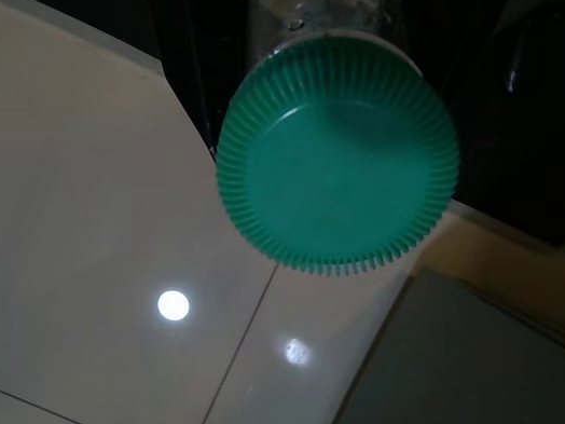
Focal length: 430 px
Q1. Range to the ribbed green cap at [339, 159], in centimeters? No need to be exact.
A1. 6 cm

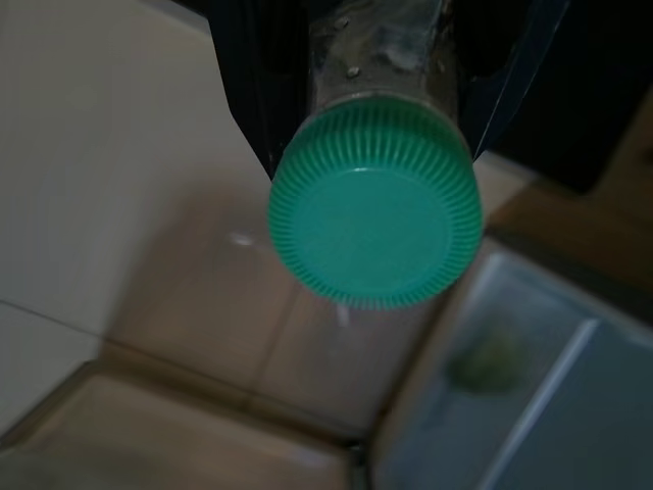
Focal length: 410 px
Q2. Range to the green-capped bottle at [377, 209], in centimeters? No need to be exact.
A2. 6 cm

